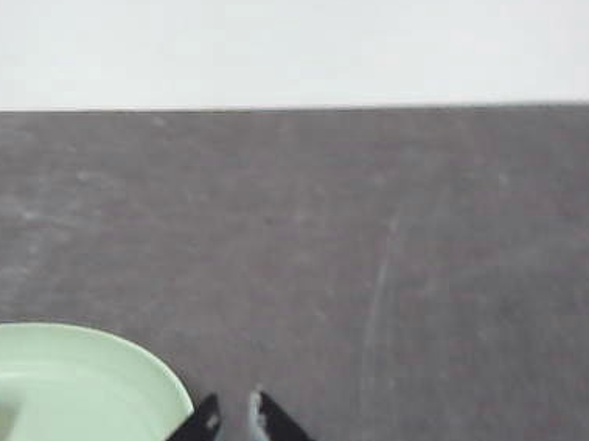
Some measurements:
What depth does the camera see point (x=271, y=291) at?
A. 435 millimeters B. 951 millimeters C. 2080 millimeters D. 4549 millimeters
A
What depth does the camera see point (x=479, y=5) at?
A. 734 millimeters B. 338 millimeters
A
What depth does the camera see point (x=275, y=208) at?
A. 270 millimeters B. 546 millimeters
B
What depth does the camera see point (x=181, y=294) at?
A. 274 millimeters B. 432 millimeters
B
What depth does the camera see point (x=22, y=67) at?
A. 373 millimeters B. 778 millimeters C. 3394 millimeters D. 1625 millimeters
B
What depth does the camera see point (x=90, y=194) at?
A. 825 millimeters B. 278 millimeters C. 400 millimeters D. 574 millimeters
D
